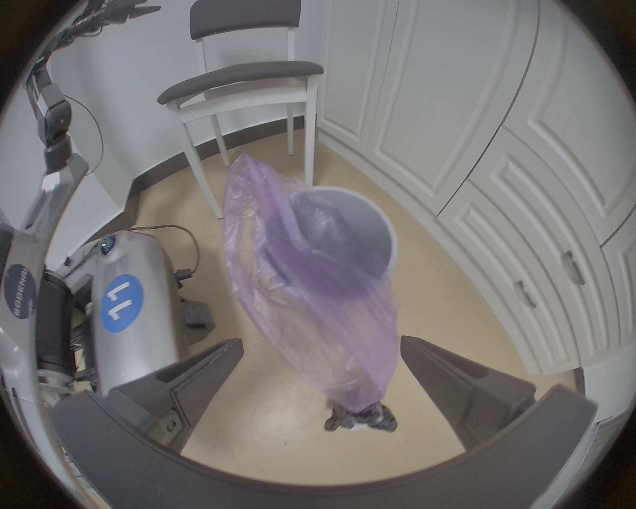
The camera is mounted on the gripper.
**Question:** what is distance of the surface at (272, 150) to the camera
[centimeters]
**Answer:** 84

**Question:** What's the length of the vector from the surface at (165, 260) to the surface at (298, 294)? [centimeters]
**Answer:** 28

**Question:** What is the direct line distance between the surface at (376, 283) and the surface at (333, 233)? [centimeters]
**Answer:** 14

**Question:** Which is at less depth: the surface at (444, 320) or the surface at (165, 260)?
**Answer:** surface at (165, 260)

